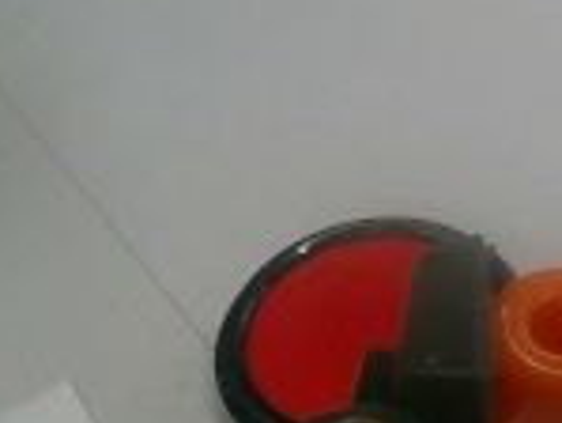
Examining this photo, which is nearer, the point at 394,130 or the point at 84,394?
the point at 84,394

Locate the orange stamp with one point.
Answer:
(556, 390)

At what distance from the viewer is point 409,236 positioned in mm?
198

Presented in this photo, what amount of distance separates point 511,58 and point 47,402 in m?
0.172

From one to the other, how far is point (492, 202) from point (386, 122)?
5.1 cm

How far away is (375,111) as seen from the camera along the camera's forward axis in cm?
26.2

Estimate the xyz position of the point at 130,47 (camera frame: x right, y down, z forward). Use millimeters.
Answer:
(-52, -59, 325)

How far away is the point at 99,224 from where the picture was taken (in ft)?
0.822

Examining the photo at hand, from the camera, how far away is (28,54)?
0.334m

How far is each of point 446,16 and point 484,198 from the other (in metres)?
0.101

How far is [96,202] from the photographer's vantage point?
0.259 metres

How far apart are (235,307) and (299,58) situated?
12.6cm

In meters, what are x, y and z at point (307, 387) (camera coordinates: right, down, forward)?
(0.006, 0.037, 0.173)

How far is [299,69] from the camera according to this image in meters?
0.290

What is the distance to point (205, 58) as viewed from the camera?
0.308 meters

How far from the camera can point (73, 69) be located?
320 millimetres

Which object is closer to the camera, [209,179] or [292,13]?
[209,179]

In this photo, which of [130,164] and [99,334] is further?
[130,164]
